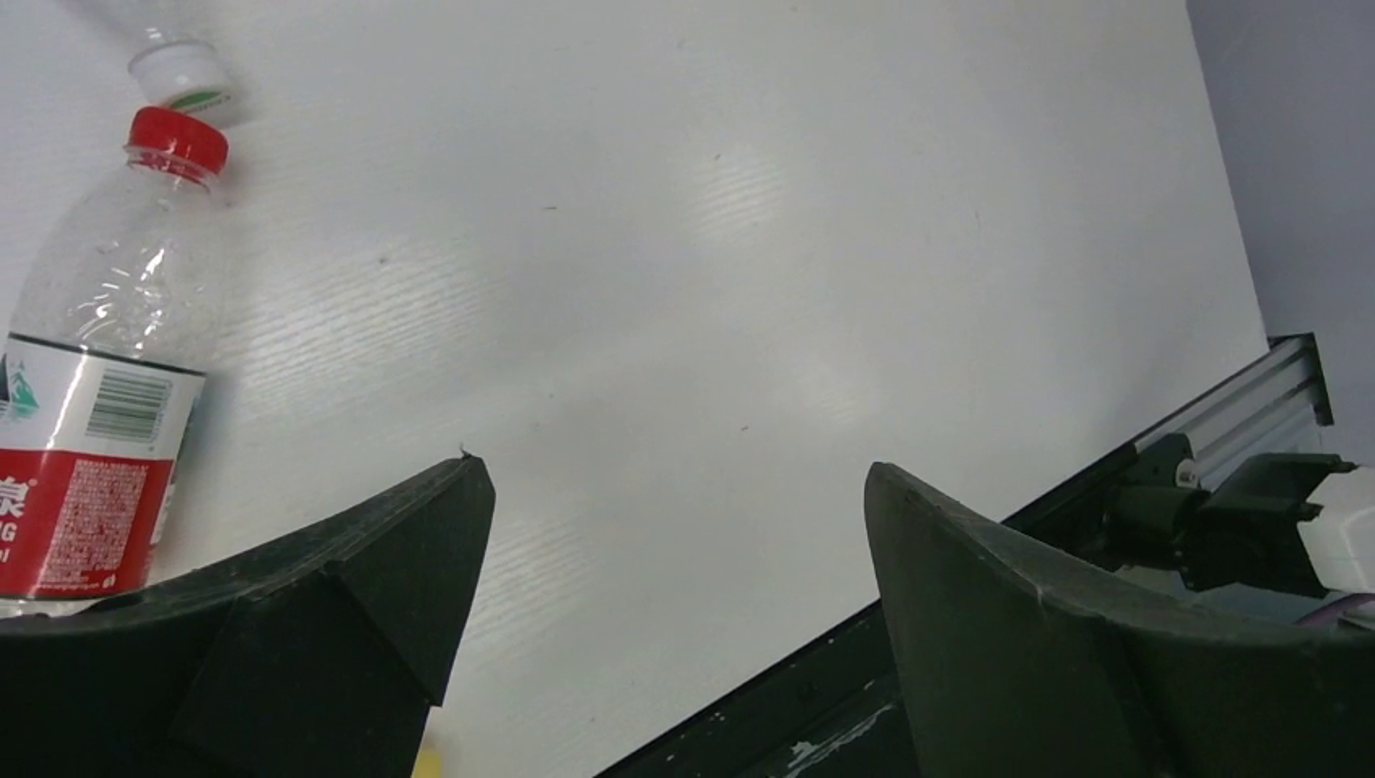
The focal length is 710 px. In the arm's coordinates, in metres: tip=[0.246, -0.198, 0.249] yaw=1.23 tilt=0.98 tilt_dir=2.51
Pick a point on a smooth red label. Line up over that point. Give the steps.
Smooth red label: at (78, 498)
Going straight down, the gripper lands at: (512, 442)
Error right in the picture ≈ -0.162 m
Error up in the picture ≈ -0.017 m
Picture right, in the arm's axes = (cos(yaw), sin(yaw)) = (cos(1.23), sin(1.23)) = (0.334, 0.942)
Picture up, in the arm's axes = (-sin(yaw), cos(yaw)) = (-0.942, 0.334)
Move = error right × picture right + error up × picture up = -0.162 × (0.334, 0.942) + (-0.017) × (-0.942, 0.334) = (-0.038, -0.158) m
New position = tip + move = (0.246, -0.198) + (-0.038, -0.158) = (0.208, -0.356) m
Length of the move = √((-0.038)² + (-0.158)²) = 0.163 m
Lined up already (within 0.02 m)? 0.163 ≥ 0.02, so no
